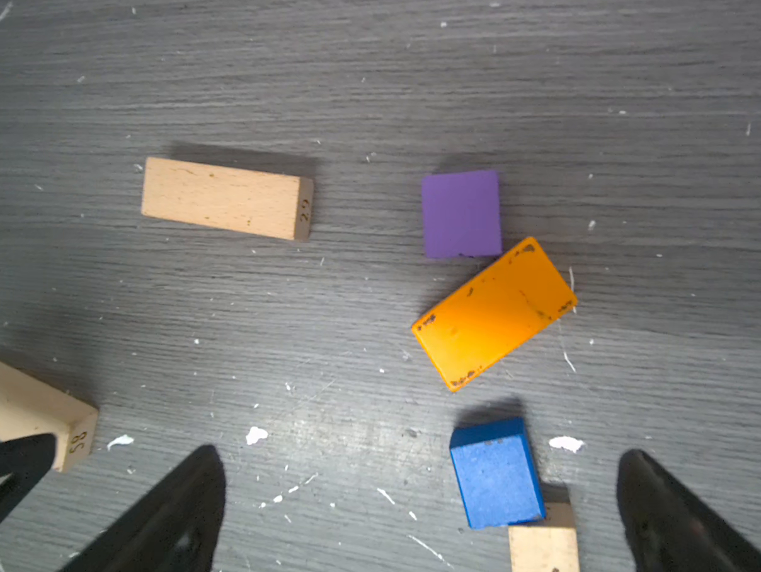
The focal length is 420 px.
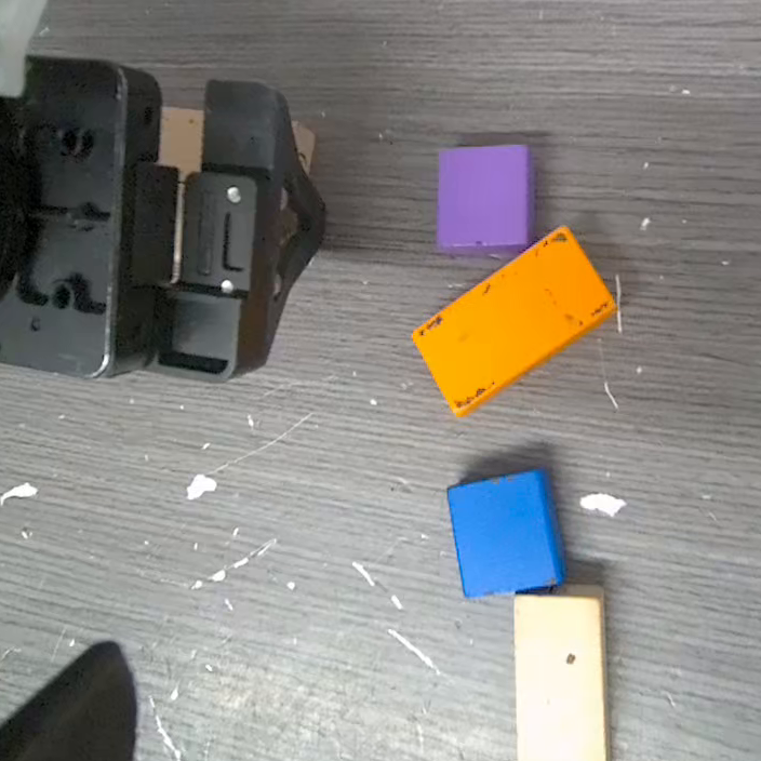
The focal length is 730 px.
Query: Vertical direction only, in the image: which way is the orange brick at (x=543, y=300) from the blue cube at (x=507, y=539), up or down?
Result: up
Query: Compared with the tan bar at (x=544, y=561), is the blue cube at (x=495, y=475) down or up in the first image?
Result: up
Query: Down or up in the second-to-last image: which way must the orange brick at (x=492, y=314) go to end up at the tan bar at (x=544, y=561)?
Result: down
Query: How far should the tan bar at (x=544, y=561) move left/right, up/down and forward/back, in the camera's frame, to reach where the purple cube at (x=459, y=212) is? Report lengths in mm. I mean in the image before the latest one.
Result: left 32 / up 122 / forward 3
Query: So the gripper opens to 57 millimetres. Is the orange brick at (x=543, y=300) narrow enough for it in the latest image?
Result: Yes.
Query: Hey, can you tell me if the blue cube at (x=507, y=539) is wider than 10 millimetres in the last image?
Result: Yes.
